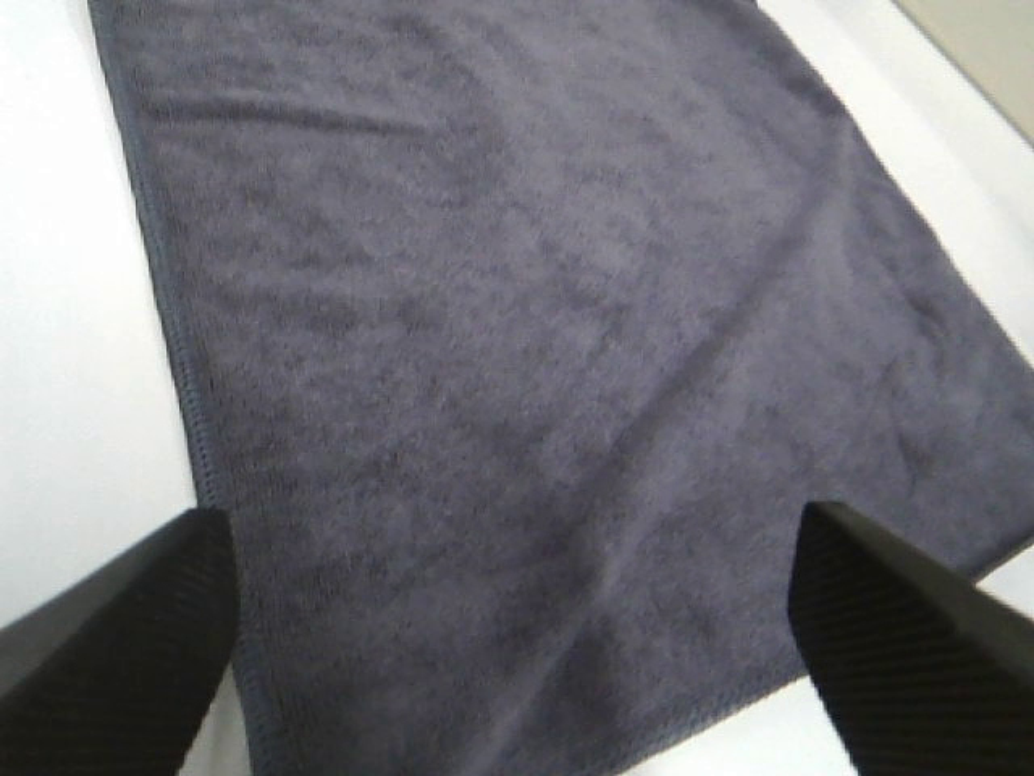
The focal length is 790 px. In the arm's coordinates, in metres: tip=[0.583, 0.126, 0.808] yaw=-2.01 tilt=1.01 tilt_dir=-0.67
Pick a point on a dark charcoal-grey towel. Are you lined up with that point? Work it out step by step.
Dark charcoal-grey towel: at (546, 291)
Going straight down, the gripper lands at: (388, 679)
Offset right in the picture ≈ 0.042 m
Offset up in the picture ≈ 0.125 m
Picture right, in the arm's axes = (cos(yaw), sin(yaw)) = (cos(-2.01), sin(-2.01)) = (-0.425, -0.905)
Picture up, in the arm's axes = (-sin(yaw), cos(yaw)) = (0.905, -0.425)
Move = offset right · picture right + offset up · picture up = 0.042 · (-0.425, -0.905) + 0.125 · (0.905, -0.425) = (0.095, -0.091) m
Target = tip + move = (0.583, 0.126) + (0.095, -0.091) = (0.678, 0.035) m
Length of the move = √(0.095² + (-0.091)²) = 0.132 m
Lined up (within 0.02 m)? 0.132 ≥ 0.02, so no
